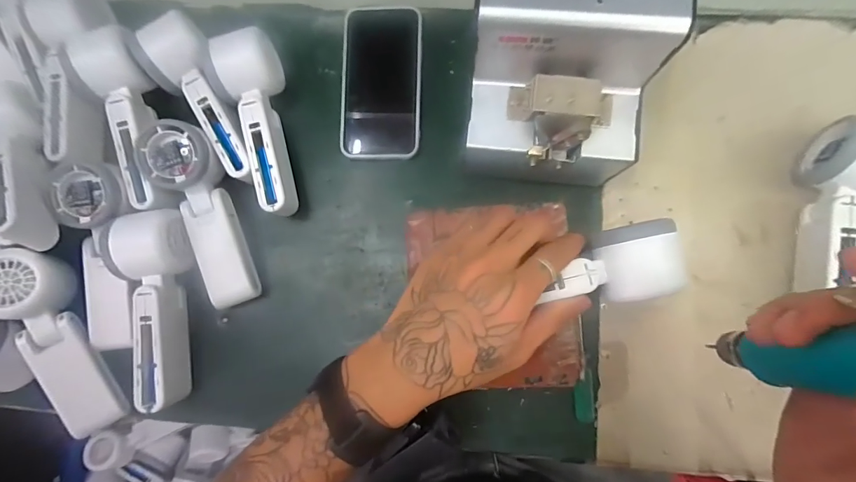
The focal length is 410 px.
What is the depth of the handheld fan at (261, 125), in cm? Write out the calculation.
Edges: (247, 26), (274, 214)
Real span across the view ≈ 17.2 cm
Span in the image = √((274 - 247)² + (214 - 26)²) = 190 px
Depth = focal length · real span / span in the image = 410 · 17.2 / 190 = 37.1 cm
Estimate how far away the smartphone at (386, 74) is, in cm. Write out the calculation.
Edges: (382, 7), (379, 159)
Real span across the view ≈ 14.4 cm
Span in the image = √((382 - 379)² + (159 - 7)²) = 152 px
Depth = focal length · real span / span in the image = 410 · 14.4 / 152 = 38.8 cm
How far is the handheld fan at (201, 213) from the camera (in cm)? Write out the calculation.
Edges: (156, 120), (250, 299)
Real span across the view ≈ 18.1 cm
Span in the image = √((250 - 156)² + (299 - 120)²) = 202 px
Depth = focal length · real span / span in the image = 410 · 18.1 / 202 = 36.7 cm
